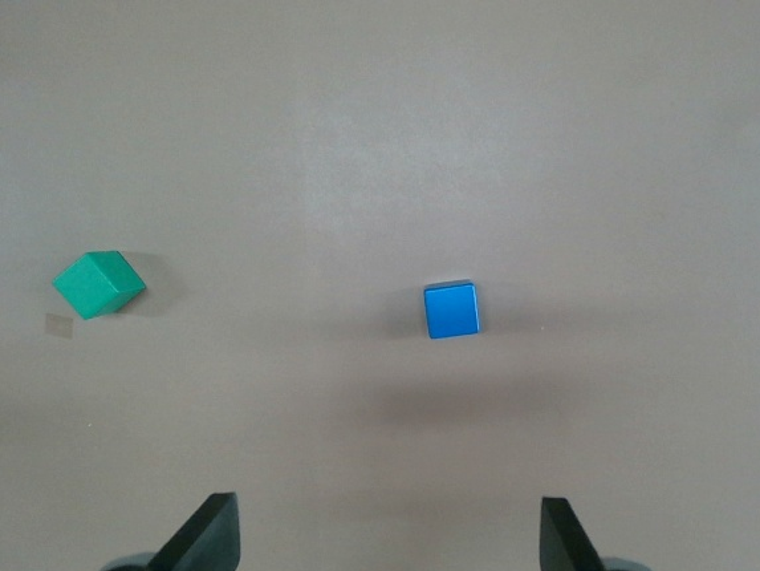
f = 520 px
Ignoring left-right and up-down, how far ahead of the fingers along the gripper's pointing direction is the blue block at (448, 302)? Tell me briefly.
Looks like 342 millimetres.
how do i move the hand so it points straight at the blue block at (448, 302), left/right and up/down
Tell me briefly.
Approximately 34 millimetres right and 39 millimetres up.
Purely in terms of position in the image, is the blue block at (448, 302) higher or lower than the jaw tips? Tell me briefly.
The blue block at (448, 302) is higher in the image.
